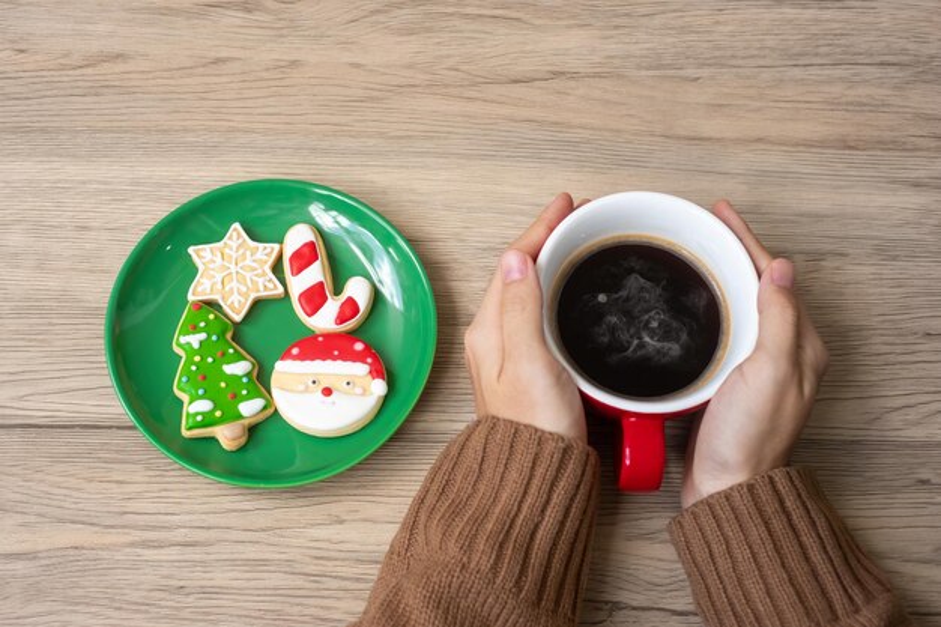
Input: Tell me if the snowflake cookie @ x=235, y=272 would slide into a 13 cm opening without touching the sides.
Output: Yes
